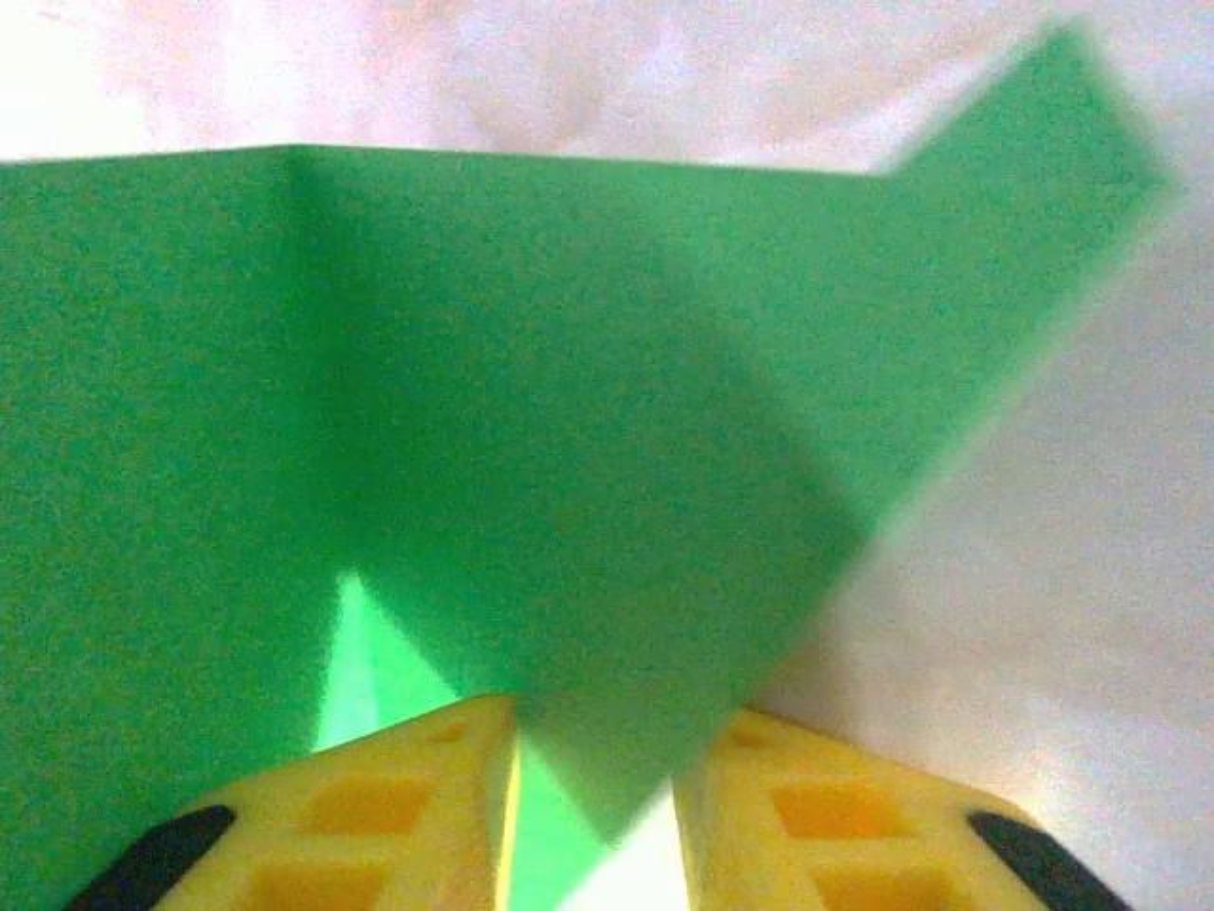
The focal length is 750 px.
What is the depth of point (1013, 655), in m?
0.066
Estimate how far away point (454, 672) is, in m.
0.100
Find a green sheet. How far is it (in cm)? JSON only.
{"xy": [596, 409], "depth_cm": 7.9}
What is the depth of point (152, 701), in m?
0.064
